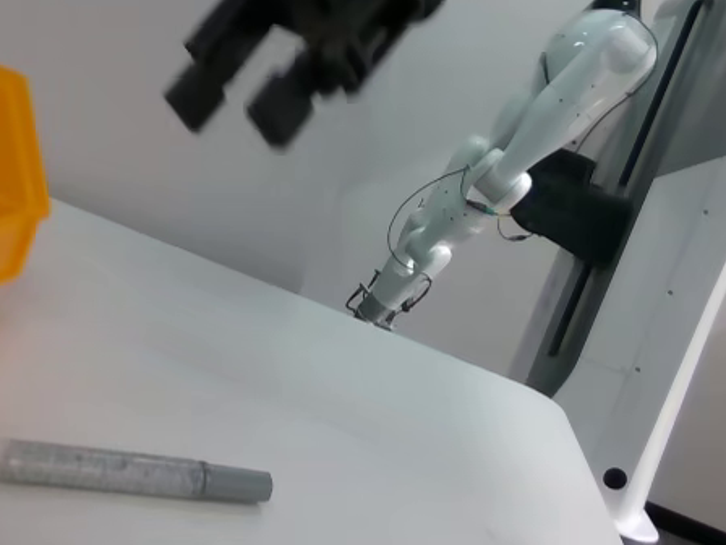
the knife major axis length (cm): 11.2
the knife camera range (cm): 37.7
